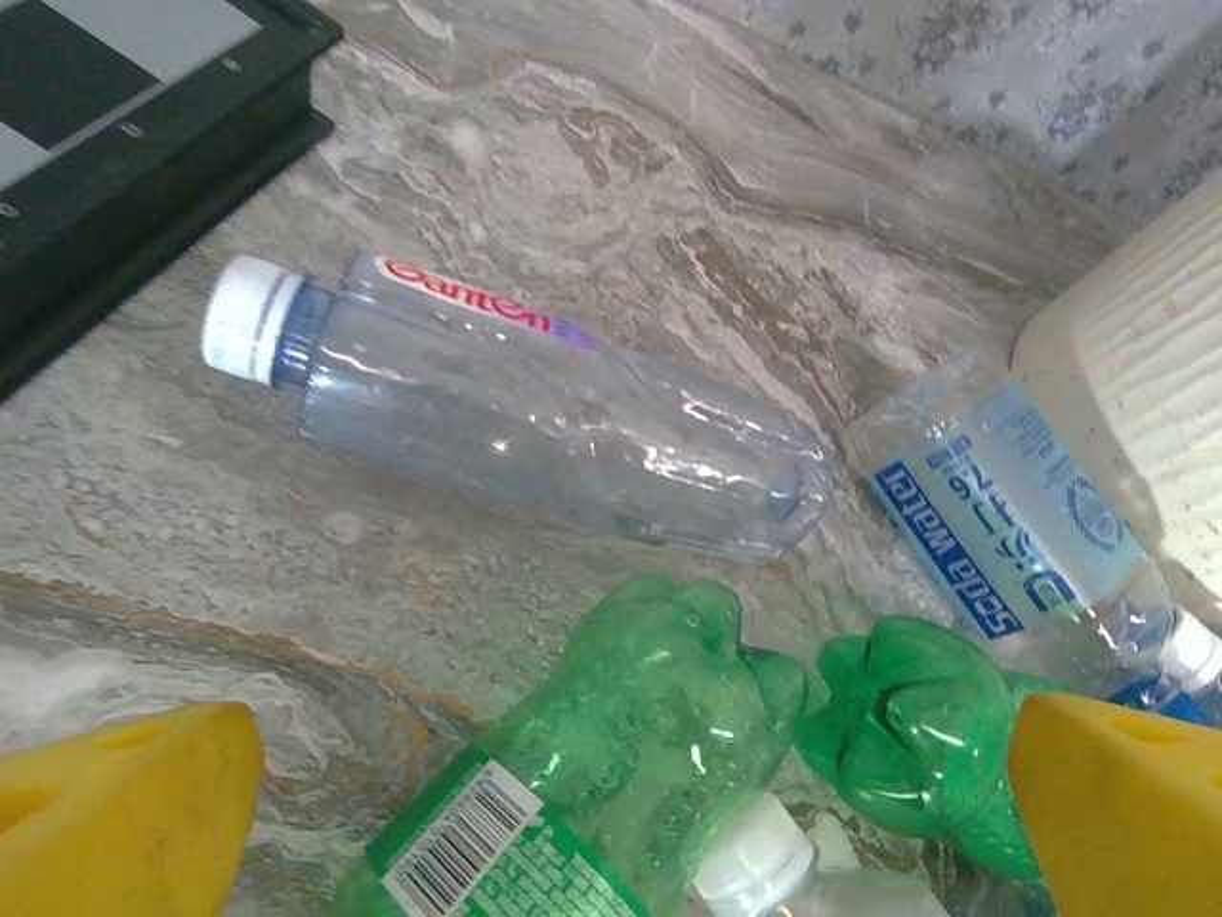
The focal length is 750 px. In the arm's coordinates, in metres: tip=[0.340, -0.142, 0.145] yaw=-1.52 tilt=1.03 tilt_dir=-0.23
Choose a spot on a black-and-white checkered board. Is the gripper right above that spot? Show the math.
Black-and-white checkered board: at (83, 62)
Going straight down, the gripper lands at: (473, 797)
Error right in the picture ≈ -0.125 m
Error up in the picture ≈ 0.176 m
Picture right, in the arm's axes = (cos(yaw), sin(yaw)) = (cos(-1.52), sin(-1.52)) = (0.051, -0.999)
Picture up, in the arm's axes = (-sin(yaw), cos(yaw)) = (0.999, 0.051)
Move = error right × picture right + error up × picture up = -0.125 × (0.051, -0.999) + 0.176 × (0.999, 0.051) = (0.169, 0.134) m
New position = tip + move = (0.340, -0.142) + (0.169, 0.134) = (0.509, -0.008) m
Distance to move = √(0.169² + 0.134²) = 0.216 m
Lined up (within 0.02 m)? 0.216 ≥ 0.02, so no
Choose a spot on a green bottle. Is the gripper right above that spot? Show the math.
Green bottle: at (909, 736)
Going straight down, the gripper lands at: (473, 797)
Error right in the picture ≈ 0.116 m
Error up in the picture ≈ 0.019 m
Picture right, in the arm's axes = (cos(yaw), sin(yaw)) = (cos(-1.52), sin(-1.52)) = (0.051, -0.999)
Picture up, in the arm's axes = (-sin(yaw), cos(yaw)) = (0.999, 0.051)
Move = error right × picture right + error up × picture up = 0.116 × (0.051, -0.999) + 0.019 × (0.999, 0.051) = (0.025, -0.115) m
New position = tip + move = (0.340, -0.142) + (0.025, -0.115) = (0.365, -0.257) m
Distance to move = √(0.025² + (-0.115)²) = 0.118 m
Lined up (within 0.02 m)? 0.118 ≥ 0.02, so no
